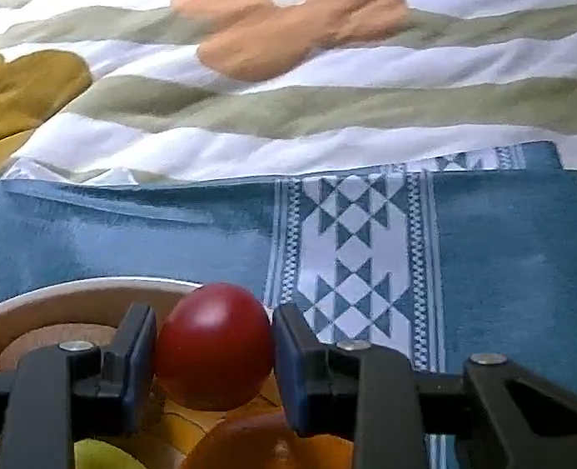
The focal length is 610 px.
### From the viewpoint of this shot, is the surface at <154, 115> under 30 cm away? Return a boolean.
false

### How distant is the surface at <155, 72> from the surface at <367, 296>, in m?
roughly 0.483 m

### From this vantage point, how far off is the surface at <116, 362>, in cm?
roughly 10.3 cm

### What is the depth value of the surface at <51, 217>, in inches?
roughly 11.2 in

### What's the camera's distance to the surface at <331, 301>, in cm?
roughly 24.8 cm

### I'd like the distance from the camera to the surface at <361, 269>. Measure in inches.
roughly 10.0 in

